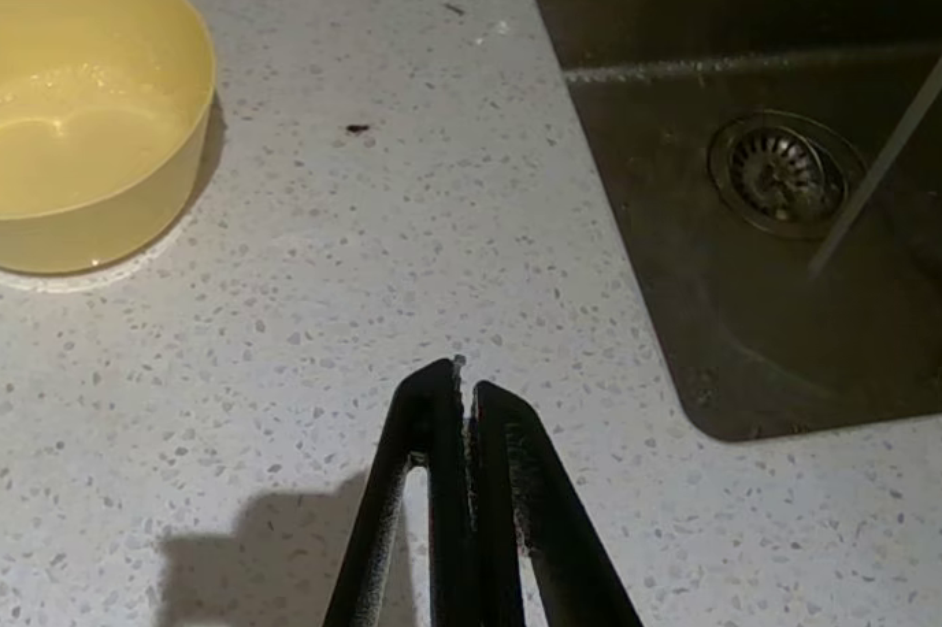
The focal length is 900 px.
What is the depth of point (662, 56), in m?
0.662
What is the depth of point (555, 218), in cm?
34.1
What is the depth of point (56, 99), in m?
0.349
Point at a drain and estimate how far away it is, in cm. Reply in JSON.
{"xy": [785, 166], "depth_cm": 64.0}
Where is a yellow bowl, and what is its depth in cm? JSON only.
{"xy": [30, 67], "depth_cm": 34.7}
